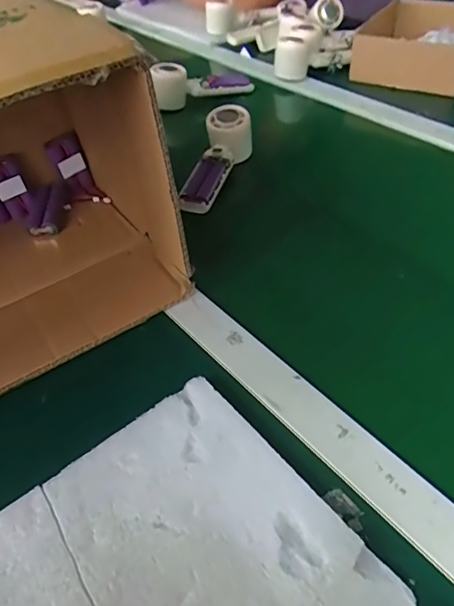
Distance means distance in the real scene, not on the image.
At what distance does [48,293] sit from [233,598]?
12.87 inches

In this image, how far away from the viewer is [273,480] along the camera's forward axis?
32.8cm

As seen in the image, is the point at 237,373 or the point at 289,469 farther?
the point at 237,373

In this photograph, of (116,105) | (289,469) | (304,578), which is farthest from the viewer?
(116,105)

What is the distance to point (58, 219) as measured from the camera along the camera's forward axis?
1.816 ft

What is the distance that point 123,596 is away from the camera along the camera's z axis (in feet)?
0.938

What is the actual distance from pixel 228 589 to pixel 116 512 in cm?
8.7

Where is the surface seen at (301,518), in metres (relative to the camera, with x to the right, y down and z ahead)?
(0.048, 0.138, 0.310)

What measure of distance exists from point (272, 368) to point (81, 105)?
351 mm

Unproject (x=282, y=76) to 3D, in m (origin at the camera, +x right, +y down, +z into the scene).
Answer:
(0.091, -0.373, 0.798)

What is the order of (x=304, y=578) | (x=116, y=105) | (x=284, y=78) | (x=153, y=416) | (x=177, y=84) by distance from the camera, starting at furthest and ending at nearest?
1. (x=284, y=78)
2. (x=177, y=84)
3. (x=116, y=105)
4. (x=153, y=416)
5. (x=304, y=578)

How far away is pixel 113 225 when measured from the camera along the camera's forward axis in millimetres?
553

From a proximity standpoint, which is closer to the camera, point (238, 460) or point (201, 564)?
point (201, 564)

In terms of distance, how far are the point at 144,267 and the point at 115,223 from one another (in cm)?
7.5

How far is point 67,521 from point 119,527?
1.37 inches

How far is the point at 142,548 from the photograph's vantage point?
305mm

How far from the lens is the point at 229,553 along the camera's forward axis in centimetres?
30.0

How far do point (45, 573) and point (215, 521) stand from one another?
0.108 m

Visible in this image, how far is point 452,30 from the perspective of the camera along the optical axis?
82.3cm

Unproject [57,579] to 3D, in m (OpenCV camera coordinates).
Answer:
(-0.103, 0.167, 0.294)

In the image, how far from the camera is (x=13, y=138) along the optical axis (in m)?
0.525

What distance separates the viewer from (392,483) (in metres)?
0.332
